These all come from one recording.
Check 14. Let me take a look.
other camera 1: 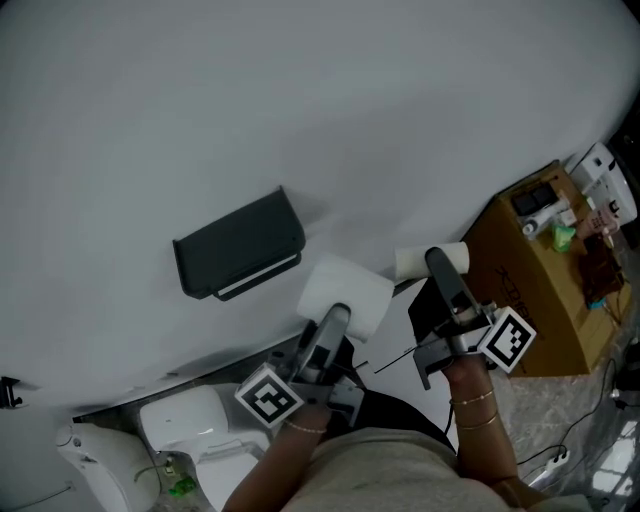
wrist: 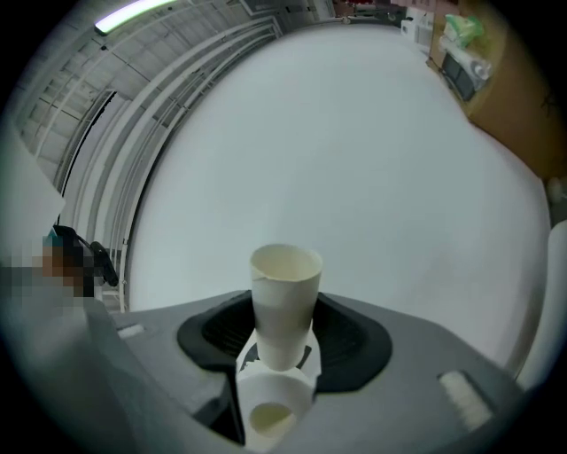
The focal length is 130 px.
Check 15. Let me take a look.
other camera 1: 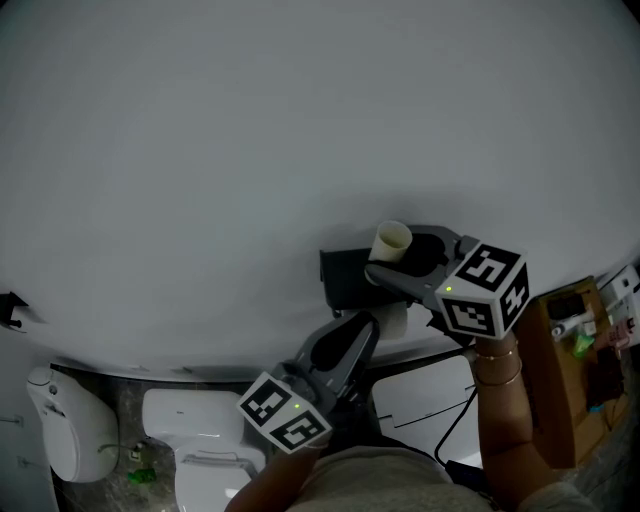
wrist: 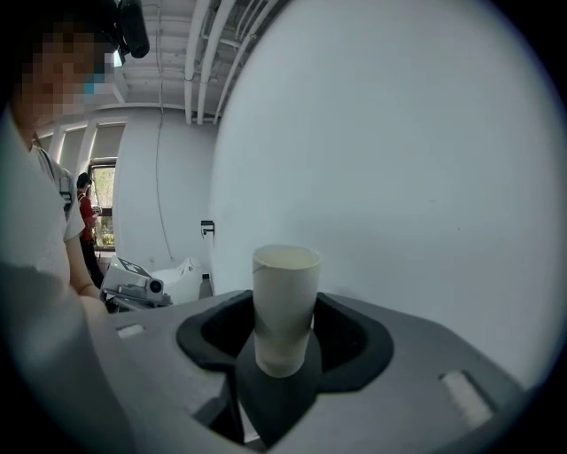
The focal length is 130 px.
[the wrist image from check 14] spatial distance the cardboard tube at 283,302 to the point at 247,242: 28.2 cm
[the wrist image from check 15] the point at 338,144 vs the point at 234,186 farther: the point at 234,186
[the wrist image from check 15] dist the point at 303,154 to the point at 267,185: 10.8 cm
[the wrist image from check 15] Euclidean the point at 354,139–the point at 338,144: 2.0 cm
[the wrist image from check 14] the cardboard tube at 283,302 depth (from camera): 8.1 cm
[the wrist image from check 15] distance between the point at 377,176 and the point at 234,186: 50.6 cm
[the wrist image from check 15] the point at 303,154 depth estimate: 17.5 cm
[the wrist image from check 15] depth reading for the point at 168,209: 168.9 cm
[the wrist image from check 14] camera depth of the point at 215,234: 40.1 cm
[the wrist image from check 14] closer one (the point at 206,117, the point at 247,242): the point at 247,242
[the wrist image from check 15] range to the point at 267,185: 26.3 cm
